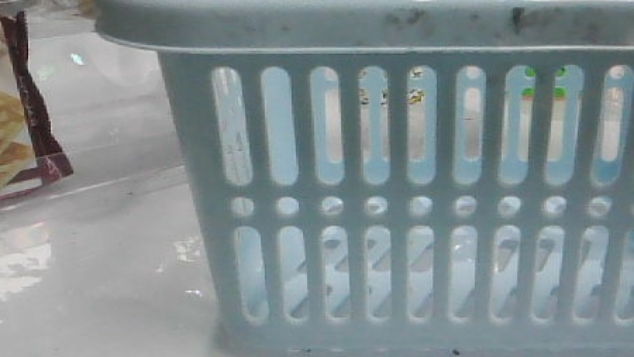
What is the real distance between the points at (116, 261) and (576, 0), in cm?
32.3
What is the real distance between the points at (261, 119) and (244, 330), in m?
0.113
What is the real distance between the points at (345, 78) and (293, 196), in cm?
5.8
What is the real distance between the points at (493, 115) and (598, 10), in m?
0.059
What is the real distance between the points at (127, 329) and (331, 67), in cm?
19.9
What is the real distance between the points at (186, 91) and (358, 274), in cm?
10.9
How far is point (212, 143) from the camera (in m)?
0.284
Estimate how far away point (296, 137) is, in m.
0.280
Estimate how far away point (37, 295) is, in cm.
38.9
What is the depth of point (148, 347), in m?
0.352
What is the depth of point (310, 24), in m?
0.240
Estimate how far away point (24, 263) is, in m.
0.419
